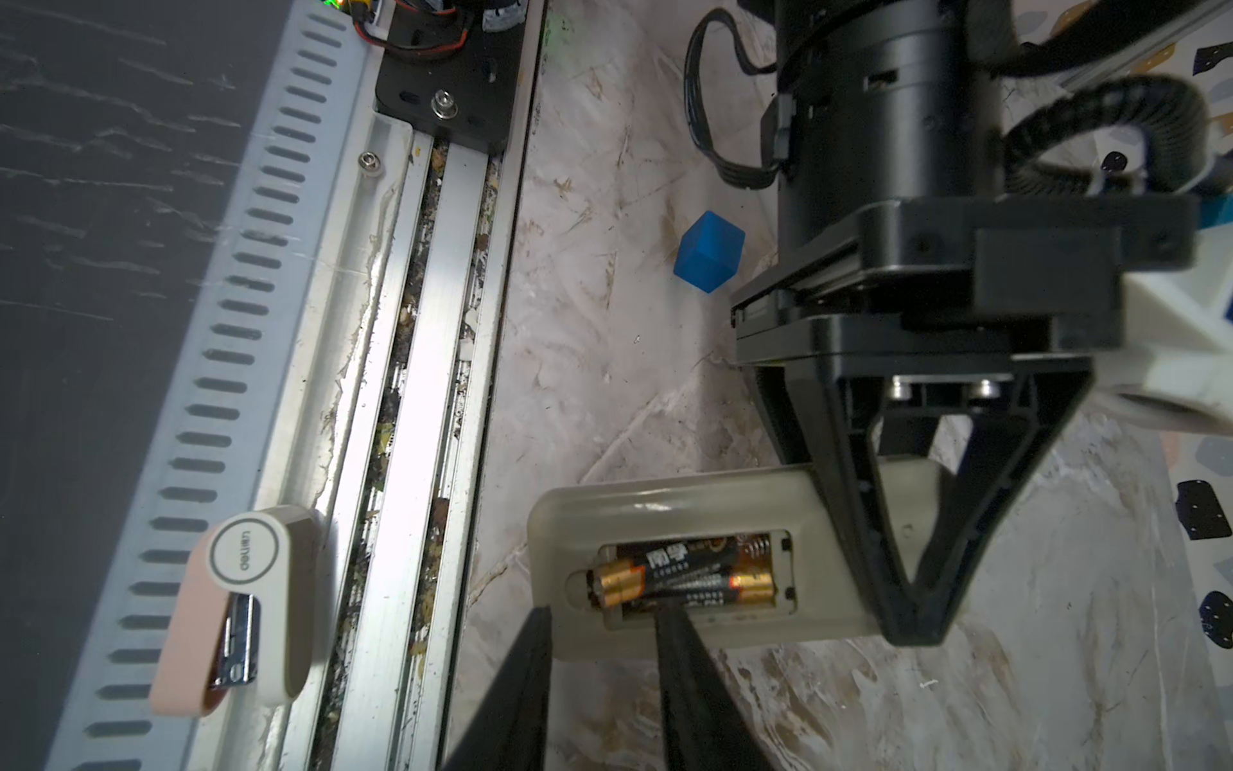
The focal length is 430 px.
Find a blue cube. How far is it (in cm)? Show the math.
Location: (708, 255)
Edge pixels: (682, 237), (738, 268)
Size in the image = sqrt((738 - 682)^2 + (268 - 237)^2) = 64 px
Real size: about 3.9 cm
Distance from the camera = focal length * real size / size in the image = 430 * 3.9 / 64 = 26.2 cm
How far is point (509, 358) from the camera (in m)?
0.235
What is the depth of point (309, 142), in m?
0.218
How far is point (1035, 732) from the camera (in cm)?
31.8
